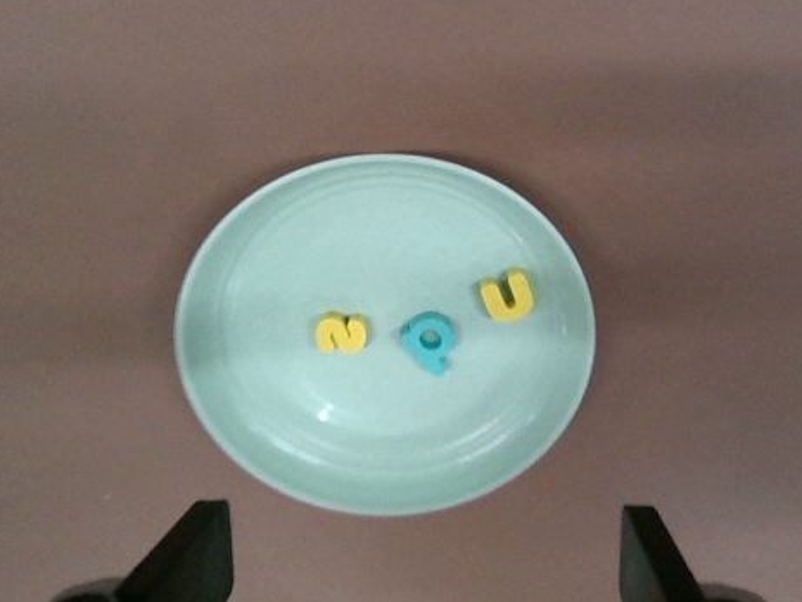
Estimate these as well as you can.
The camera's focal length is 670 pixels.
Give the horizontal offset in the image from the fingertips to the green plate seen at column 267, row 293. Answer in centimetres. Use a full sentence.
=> To line the gripper up with the green plate seen at column 267, row 293, it needs to move 9 centimeters left.
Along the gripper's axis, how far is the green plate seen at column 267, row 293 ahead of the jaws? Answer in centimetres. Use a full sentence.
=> To be level with the green plate seen at column 267, row 293, the gripper must still advance 16 centimeters.
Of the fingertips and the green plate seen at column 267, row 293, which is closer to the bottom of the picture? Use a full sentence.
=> The fingertips are nearer the bottom of the picture than the green plate seen at column 267, row 293.
